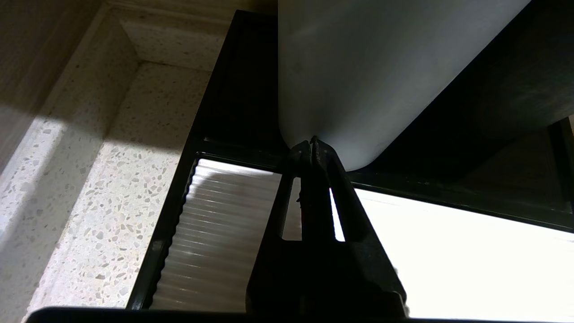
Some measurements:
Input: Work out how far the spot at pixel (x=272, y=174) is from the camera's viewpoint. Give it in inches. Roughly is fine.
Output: About 6 inches.
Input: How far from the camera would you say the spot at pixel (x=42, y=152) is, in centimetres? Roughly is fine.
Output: About 16 centimetres.
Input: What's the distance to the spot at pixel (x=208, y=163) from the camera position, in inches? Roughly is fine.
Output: About 6 inches.
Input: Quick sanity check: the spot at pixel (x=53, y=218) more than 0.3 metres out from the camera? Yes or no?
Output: No.
